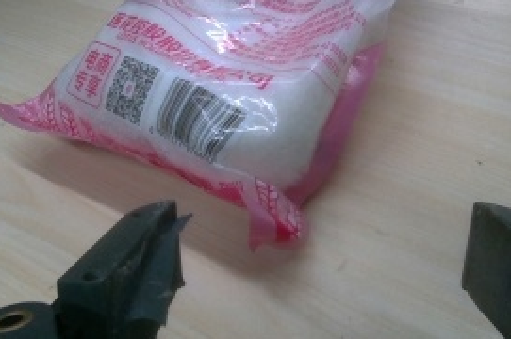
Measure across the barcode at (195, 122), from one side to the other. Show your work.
Real size ≈ 2.0 cm
Opposite edges: (183, 145), (212, 93)
Size in the image = √((212 - 183)² + (145 - 93)²) = 60 px
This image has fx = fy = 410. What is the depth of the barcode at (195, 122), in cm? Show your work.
Depth = focal length × real size / size in the image = 410 × 2.0 / 60 = 13.7 cm
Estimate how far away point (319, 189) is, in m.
0.168
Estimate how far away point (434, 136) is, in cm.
17.6
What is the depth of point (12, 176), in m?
0.192
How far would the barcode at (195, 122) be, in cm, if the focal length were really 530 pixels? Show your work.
Depth = focal length × real size / size in the image = 530 × 2.0 / 60 = 17.7 cm
